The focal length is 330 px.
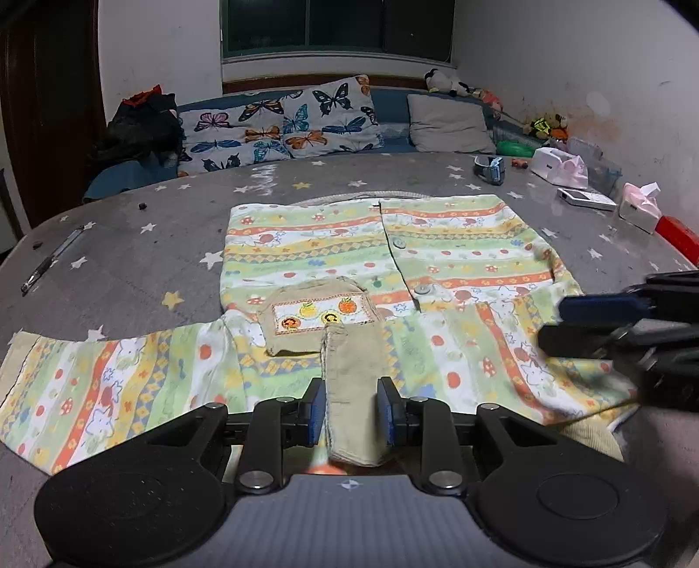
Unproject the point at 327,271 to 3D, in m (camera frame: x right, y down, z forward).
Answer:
(-0.020, -0.030, 0.270)

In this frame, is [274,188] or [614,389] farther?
[274,188]

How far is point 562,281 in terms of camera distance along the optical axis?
251mm

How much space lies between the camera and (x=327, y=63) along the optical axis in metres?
1.982

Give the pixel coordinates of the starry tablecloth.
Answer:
(144, 262)

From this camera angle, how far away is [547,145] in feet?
5.122

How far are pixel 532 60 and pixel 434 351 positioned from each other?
2620 millimetres

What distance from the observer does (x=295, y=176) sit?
1.466ft

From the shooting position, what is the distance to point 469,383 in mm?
163

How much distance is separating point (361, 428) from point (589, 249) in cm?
37.8

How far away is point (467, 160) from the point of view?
569 millimetres

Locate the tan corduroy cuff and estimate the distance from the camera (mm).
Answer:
[351,402], 155 mm

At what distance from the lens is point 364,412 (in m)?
0.150

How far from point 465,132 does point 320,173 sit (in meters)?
1.880

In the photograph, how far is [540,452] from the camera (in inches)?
2.42

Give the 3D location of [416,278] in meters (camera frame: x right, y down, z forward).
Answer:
(0.052, -0.024, 0.261)

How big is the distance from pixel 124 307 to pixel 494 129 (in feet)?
8.214

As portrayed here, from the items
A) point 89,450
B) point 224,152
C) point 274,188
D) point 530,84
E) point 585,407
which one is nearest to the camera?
point 89,450

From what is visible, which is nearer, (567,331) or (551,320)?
(567,331)
